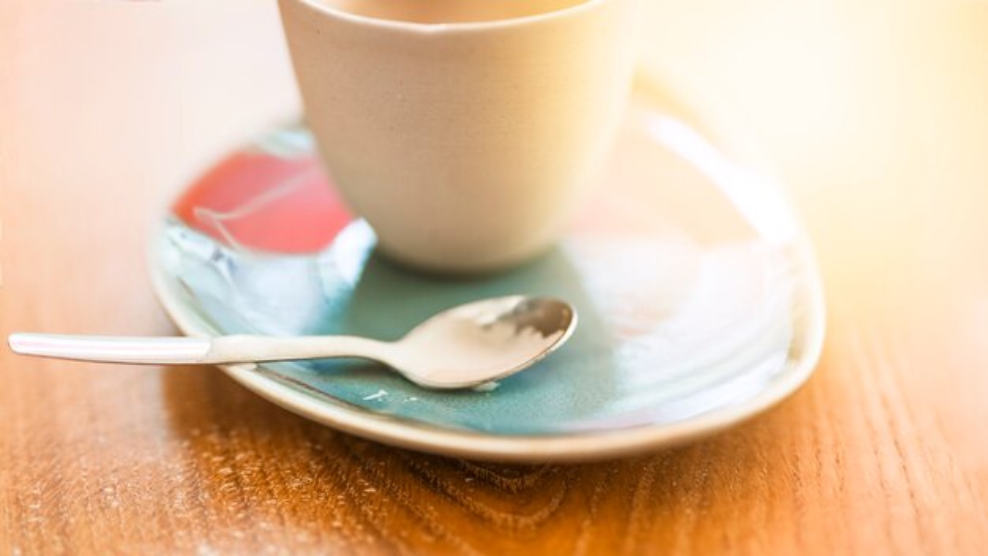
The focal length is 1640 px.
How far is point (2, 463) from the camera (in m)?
0.357
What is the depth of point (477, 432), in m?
0.335
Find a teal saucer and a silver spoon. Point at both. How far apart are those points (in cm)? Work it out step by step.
Teal saucer: at (624, 269), depth ~ 40.9 cm
Silver spoon: at (415, 357), depth ~ 36.5 cm
Gap across the image ~ 5.4 cm
Depth gap = 40.9 - 36.5 = 4.4 cm
Straight-line distance = sqrt(gap across the image**2 + depth gap**2) = sqrt(5.4**2 + 4.4**2) = 7.0 cm
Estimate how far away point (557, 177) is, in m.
0.394
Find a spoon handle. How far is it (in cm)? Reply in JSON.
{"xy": [194, 349], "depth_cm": 35.6}
